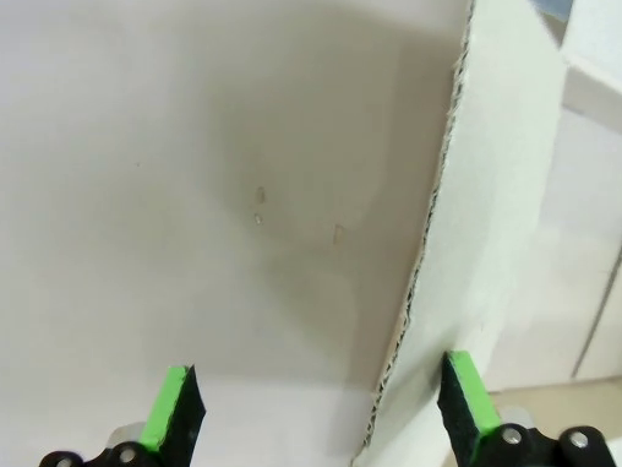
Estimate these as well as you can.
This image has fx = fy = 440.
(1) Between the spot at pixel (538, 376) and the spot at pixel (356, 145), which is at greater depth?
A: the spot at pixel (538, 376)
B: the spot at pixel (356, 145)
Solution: A
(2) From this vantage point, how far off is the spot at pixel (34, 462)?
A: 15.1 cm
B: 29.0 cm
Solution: B
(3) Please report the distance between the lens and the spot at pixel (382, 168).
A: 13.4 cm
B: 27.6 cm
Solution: B
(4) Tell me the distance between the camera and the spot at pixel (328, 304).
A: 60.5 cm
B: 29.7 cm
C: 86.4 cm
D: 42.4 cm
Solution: B
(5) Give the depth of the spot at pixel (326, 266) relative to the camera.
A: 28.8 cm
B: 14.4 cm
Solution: A
